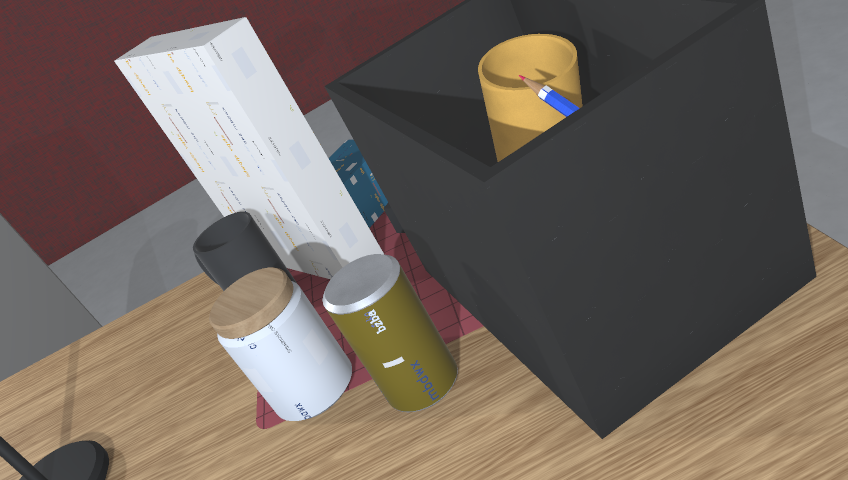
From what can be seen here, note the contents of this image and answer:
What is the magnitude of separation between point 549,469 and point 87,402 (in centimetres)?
58.0

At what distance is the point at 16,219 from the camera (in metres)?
3.830

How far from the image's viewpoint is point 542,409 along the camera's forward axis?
54.4 centimetres

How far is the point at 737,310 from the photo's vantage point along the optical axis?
1.674 ft

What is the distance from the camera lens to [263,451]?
2.102 feet

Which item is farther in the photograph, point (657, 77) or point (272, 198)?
point (272, 198)

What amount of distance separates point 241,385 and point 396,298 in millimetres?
270

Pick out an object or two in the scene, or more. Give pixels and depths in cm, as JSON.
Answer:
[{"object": "can", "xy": [391, 332], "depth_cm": 55.0}]

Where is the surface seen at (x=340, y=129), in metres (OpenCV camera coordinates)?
(-0.425, -0.563, 3.726)

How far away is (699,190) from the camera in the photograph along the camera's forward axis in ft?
1.493

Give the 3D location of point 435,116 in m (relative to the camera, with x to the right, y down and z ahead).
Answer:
(0.011, -0.116, 0.686)

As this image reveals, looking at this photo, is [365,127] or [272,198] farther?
[272,198]

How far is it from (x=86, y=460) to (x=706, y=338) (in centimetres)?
58.3

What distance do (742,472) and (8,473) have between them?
73.8cm

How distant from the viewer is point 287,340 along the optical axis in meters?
0.601

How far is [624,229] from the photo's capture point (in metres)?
0.441

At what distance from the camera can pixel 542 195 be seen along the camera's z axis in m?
0.408

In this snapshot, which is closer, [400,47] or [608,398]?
[608,398]
